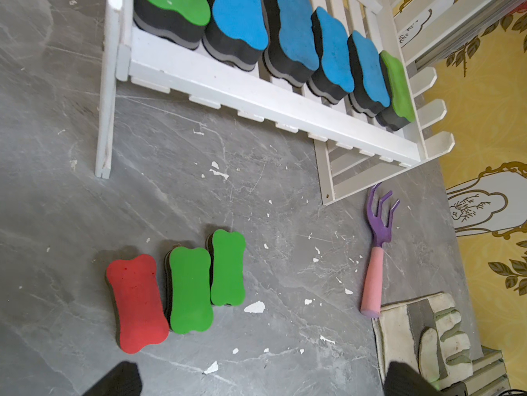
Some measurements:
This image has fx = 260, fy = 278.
Input: Would the green eraser @ (226, 244) make it through a 8 cm-wide passage? (Y/N)
Output: Y
Input: Which is nearer to the camera, would you say: the red eraser @ (143, 324) or the purple garden fork @ (383, 231)?
Output: It's the red eraser.
Input: the depth at the green eraser @ (226, 244)? A rough figure will do.
Output: I'd say 27 cm.
